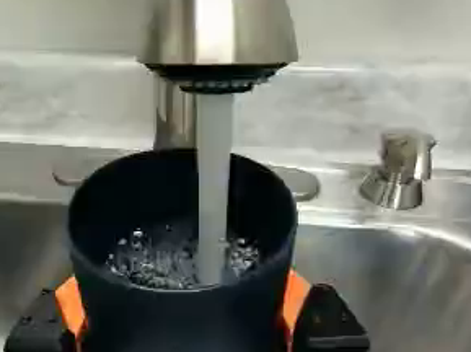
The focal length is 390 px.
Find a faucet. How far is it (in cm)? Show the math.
Position in the image: (391, 184)
Endpoints: (387, 206), (411, 130)
Size in pixels = sqrt((411 - 387)^2 + (206 - 130)^2) = 80 px
True size ≈ 6.8 cm
Distance = focal length * true size / size in pixels = 390 * 6.8 / 80 = 33.1 cm
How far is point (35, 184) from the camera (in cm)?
38.9
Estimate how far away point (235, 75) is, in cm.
11.5
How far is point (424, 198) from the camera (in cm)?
35.6
